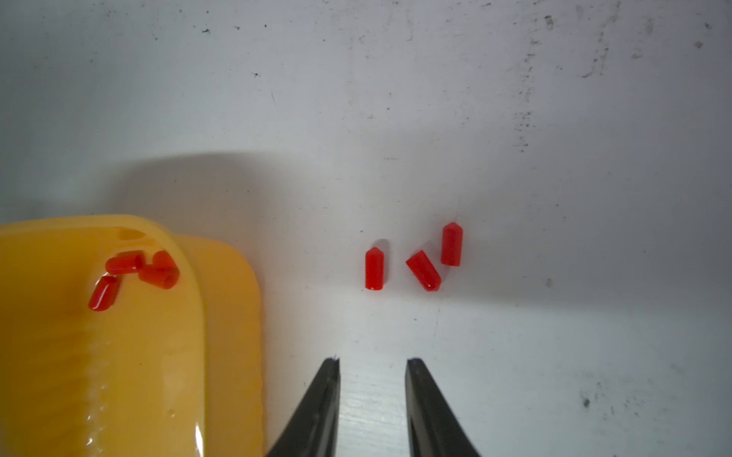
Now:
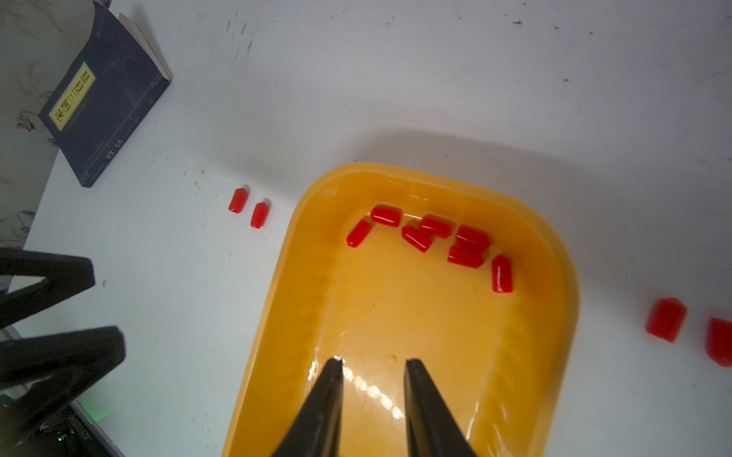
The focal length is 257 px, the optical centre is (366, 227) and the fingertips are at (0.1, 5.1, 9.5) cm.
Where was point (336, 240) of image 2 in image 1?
[81, 310]
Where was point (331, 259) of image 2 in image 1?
[81, 332]
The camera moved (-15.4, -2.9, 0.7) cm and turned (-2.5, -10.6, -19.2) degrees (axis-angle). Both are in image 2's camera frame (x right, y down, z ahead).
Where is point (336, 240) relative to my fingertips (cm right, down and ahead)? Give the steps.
Same point in image 1: (81, 310)
Lens distortion: small
With the camera's turn undone = (81, 310) rotated by (2.5, 10.6, 19.2) degrees = (163, 211)
Shift in x = 163 - 336 = -173 px
Pixels from centre = 163 - 366 = -203 px
Depth = (focal length × move right - pixels from centre × move ahead) / shift = (257 × (-15.4) - (-203) × 0.7) / (-173) = (-3957.8 - (-142.1)) / (-173) = -3815.7 / (-173) = 22.1 cm
Right of the camera = (x - centre x) × depth / focal length = (336 - 366) × 22.1 / 257 = -2.6 cm
Down from the camera = (y - centre y) × depth / focal length = (240 - 227) × 22.1 / 257 = 1.1 cm
From the fingertips = (right, down, depth) - fingertips = (-2.6, 1.1, 22.1) - (0.1, 5.1, 9.5) = (-2.7, -4.0, 12.6) cm
Would closing now pinch that exact spot? no
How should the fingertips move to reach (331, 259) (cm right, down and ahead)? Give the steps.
Same point in image 1: (81, 332)
Lens distortion: small
With the camera's turn undone = (81, 332) rotated by (2.5, 10.6, 19.2) degrees = (158, 228)
Shift in x = 158 - 331 = -173 px
Pixels from centre = 158 - 366 = -208 px
Depth = (focal length × move right - pixels from centre × move ahead) / shift = (257 × (-15.4) - (-208) × 0.7) / (-173) = (-3957.8 - (-145.6)) / (-173) = -3812.2 / (-173) = 22.0 cm
Right of the camera ≈ -3.1 cm
Down from the camera ≈ 2.6 cm
From the fingertips = (right, down, depth) - fingertips = (-3.1, 2.6, 22.0) - (0.1, 5.1, 9.5) = (-3.2, -2.5, 12.5) cm
Would closing now pinch that exact spot? no
